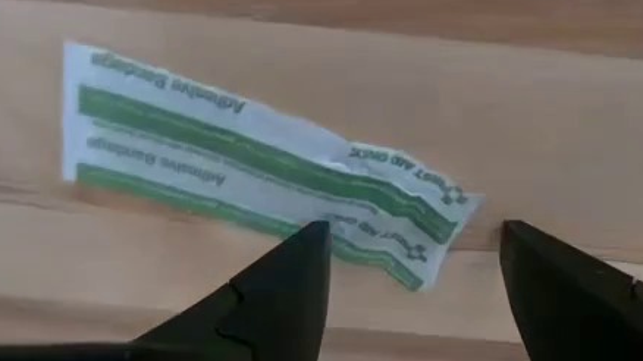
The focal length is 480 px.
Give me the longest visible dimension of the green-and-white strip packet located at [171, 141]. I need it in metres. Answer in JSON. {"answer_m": 0.091}
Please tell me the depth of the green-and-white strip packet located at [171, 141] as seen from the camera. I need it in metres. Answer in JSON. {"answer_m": 0.102}
